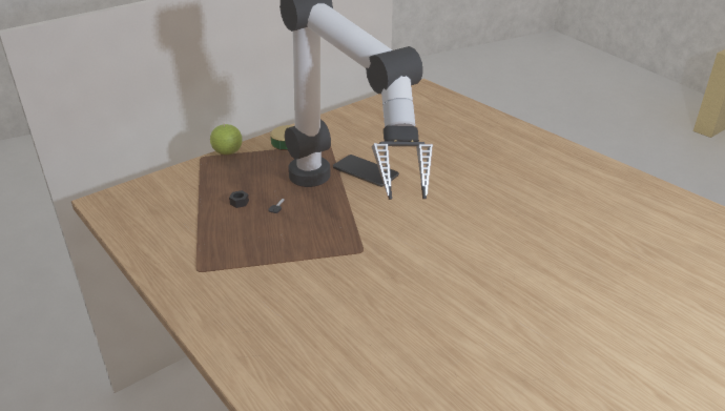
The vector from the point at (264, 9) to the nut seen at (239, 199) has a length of 64 cm.
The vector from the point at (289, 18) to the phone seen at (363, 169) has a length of 43 cm.
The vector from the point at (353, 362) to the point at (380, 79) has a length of 54 cm.
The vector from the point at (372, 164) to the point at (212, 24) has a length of 59 cm.
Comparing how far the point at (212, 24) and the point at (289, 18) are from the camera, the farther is the point at (212, 24).
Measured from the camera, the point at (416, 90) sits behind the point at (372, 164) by 40 cm.
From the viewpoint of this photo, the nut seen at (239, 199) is 147 cm away.
